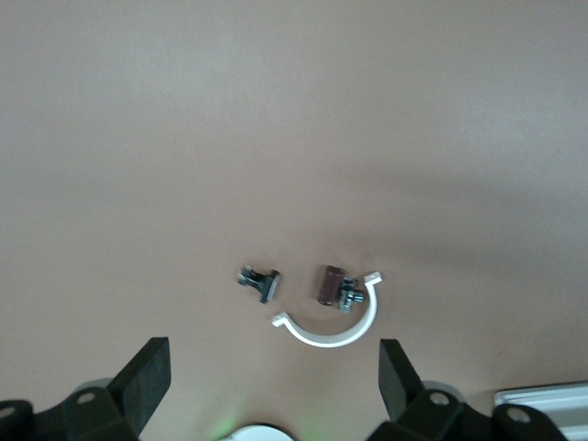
Tell me which of point (489, 372) and point (217, 141) sits nearer to the lens.
=> point (217, 141)
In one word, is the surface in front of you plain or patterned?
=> Plain
Please estimate how far the white curved strip near (335, 333) lies from point (308, 388). Use centimetres.
=> 12.7
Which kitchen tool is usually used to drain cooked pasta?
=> A colander
Estimate the camera's range to point (362, 213). Use centimetres.
=> 56.6
How far away from the viewer does the white curved strip near (335, 333) sit? Use centimetres.
=> 62.9
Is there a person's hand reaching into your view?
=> No, there's no hand in view.
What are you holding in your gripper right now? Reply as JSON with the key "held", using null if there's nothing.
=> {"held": null}
